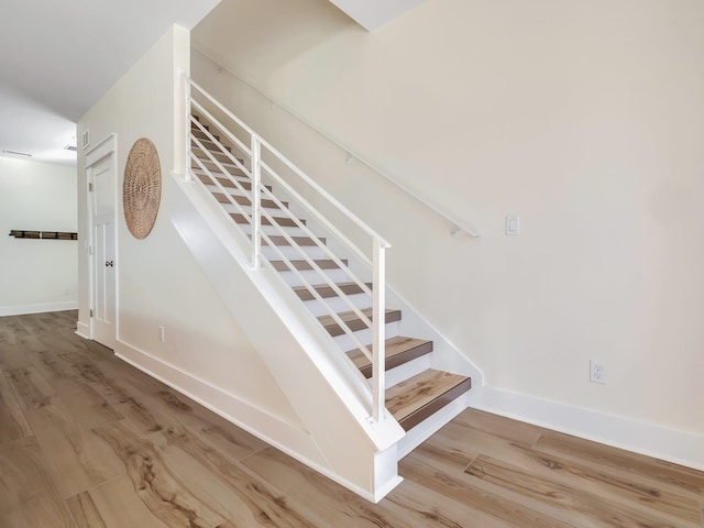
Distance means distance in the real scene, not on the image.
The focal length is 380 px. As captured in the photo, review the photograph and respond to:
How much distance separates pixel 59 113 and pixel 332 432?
4679mm

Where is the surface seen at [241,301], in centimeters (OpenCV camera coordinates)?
(-61, 21, 205)

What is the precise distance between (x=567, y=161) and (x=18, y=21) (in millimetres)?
3612

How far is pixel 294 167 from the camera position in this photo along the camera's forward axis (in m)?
1.89

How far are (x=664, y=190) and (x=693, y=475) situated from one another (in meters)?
1.29

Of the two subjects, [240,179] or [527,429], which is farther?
[240,179]

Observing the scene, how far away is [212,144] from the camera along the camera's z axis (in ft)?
13.8

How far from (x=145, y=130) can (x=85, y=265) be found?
223 cm

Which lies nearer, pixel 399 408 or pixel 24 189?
pixel 399 408

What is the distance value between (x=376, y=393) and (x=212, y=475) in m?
0.83

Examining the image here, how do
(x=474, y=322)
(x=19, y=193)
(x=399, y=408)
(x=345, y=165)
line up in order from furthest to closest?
(x=19, y=193) > (x=345, y=165) > (x=474, y=322) > (x=399, y=408)

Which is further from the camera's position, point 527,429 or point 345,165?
point 345,165

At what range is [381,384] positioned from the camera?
4.94ft

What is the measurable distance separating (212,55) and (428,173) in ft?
10.6

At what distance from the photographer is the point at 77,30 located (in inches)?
103

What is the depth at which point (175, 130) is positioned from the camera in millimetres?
2635

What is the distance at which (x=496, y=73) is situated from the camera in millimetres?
2246

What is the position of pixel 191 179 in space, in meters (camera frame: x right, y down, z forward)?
(-1.12, -0.59, 2.62)

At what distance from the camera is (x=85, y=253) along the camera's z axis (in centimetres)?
435

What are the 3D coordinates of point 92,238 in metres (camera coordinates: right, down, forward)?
(-2.80, -0.28, 4.05)

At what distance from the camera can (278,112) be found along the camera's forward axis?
3678 millimetres

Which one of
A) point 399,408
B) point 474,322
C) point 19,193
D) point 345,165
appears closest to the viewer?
point 399,408

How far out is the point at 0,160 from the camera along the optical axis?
18.6 feet
